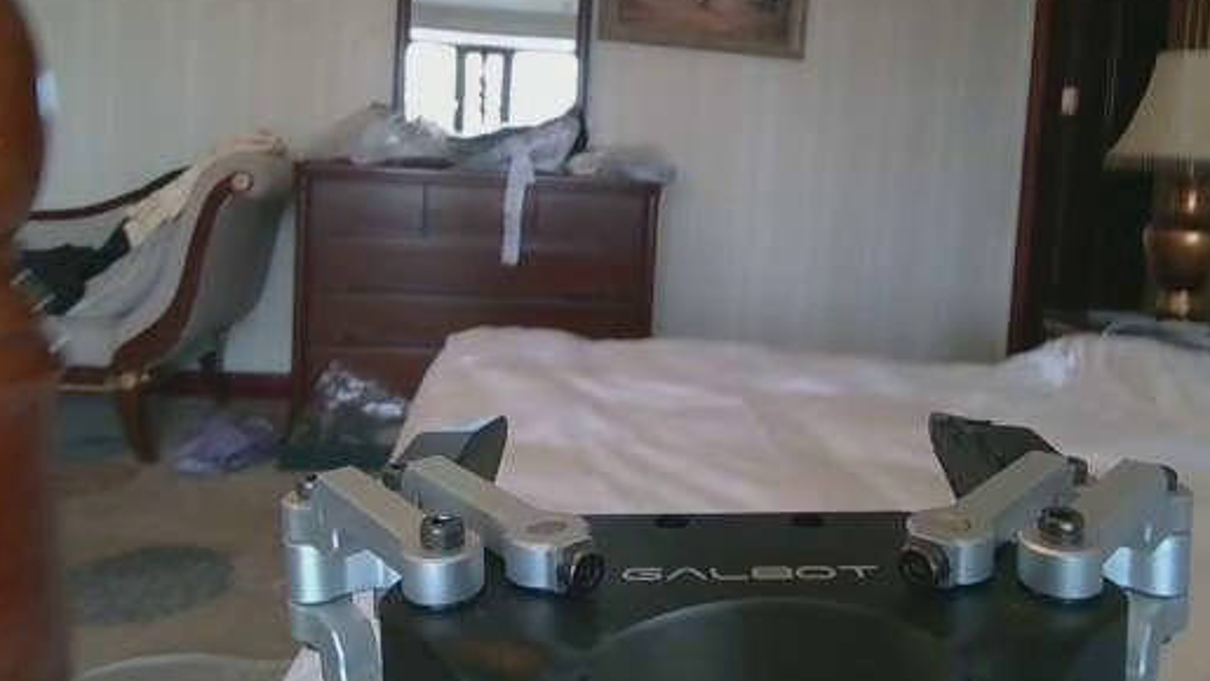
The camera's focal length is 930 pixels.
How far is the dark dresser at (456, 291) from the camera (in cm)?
302.1
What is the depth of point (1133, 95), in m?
3.65
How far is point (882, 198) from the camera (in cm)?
377.4
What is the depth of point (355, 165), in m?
2.97
